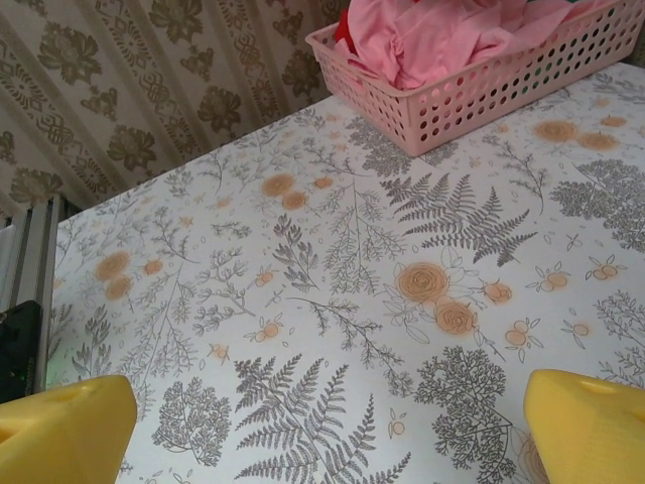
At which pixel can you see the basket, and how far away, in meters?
(484, 96), 0.412 meters

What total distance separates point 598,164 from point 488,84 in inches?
5.15

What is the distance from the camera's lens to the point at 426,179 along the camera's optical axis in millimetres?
404

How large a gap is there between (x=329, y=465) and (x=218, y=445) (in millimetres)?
80

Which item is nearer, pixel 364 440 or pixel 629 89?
pixel 364 440

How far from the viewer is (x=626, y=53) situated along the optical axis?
1.517 feet

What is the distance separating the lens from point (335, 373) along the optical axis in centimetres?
28.3

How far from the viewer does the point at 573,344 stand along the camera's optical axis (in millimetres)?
258

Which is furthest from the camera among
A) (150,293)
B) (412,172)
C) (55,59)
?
(55,59)

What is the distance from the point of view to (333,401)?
0.270 metres

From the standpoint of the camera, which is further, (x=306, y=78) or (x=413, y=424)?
(x=306, y=78)

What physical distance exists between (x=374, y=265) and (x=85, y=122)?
1.483ft

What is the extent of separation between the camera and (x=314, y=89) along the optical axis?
25.29 inches

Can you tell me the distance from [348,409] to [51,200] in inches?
21.10

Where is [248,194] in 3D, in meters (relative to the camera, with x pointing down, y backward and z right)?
(-0.056, -0.460, -0.090)

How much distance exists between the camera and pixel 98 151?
55.7 centimetres

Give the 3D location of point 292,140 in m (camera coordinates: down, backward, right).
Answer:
(-0.133, -0.517, -0.043)

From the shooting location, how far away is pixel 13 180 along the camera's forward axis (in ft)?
1.747
